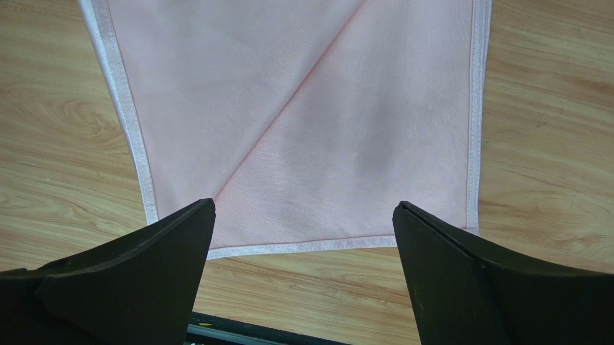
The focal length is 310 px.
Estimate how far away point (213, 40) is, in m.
0.198
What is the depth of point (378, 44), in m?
0.192
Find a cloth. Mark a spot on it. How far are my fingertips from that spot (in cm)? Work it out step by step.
Where the fingertips would meet: pixel (301, 207), depth ≈ 14.9 cm
Cloth: pixel (299, 103), depth ≈ 20.9 cm
Ahead = object depth - fingertip depth = 20.9 - 14.9 = 6.0 cm
Right of the fingertips ≈ -0.2 cm
Down from the fingertips ≈ -6.3 cm
Distance = √(ahead² + right² + down²) = √(6.0² + (-0.2)² + (-6.3)²) = 8.7 cm
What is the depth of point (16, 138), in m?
0.233
